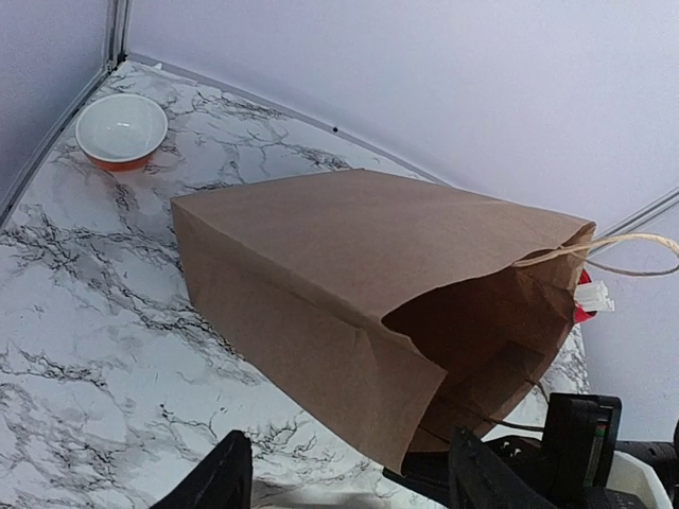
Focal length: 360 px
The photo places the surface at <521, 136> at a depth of 24in.
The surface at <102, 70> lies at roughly 19in from the camera.
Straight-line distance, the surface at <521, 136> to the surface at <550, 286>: 18in.
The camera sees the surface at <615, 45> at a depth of 16in.
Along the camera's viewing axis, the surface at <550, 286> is 10in out.
